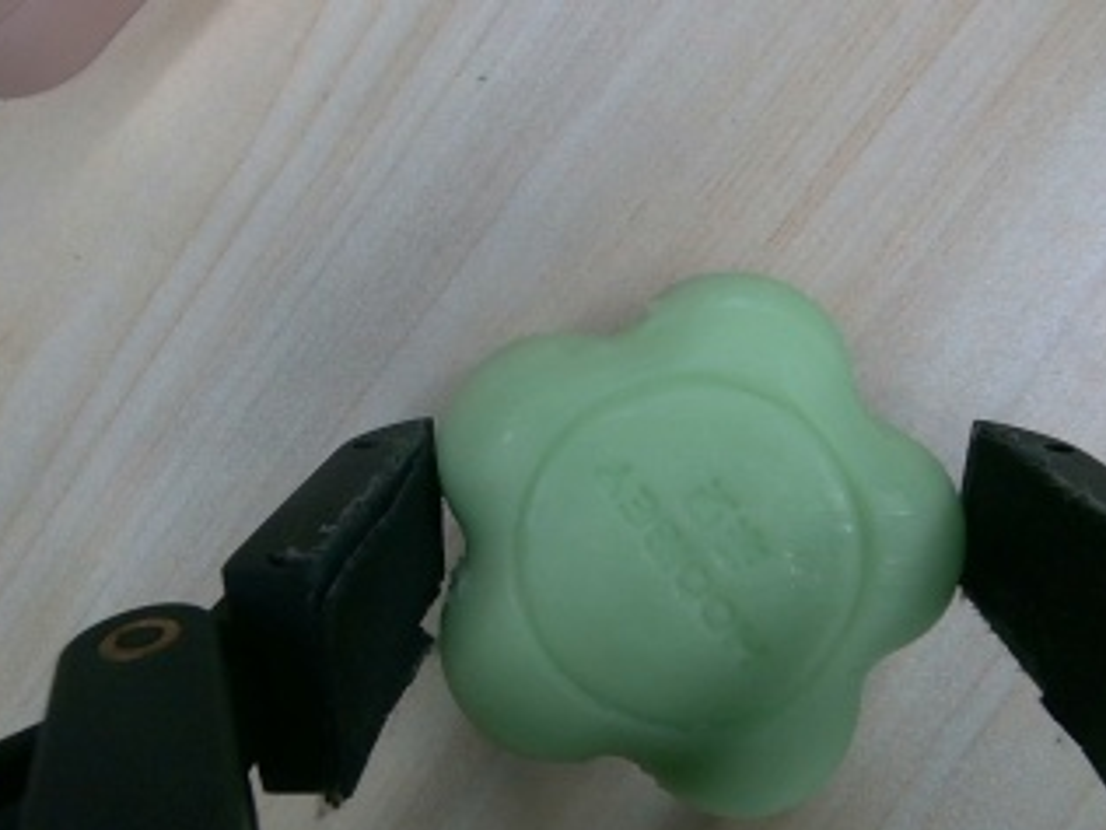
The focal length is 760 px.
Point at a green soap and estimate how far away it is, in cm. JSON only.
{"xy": [712, 523], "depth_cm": 7.3}
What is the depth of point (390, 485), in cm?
7.9
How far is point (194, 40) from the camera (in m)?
0.121
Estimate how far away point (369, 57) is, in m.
0.120
